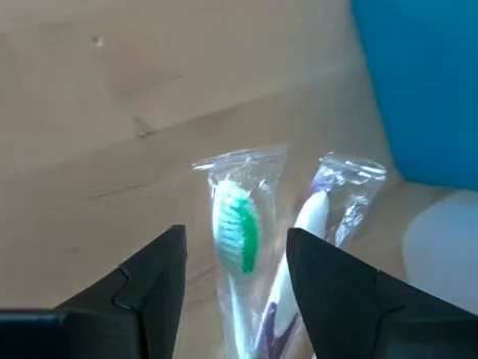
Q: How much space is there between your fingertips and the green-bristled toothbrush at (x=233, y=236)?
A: 1.2 cm
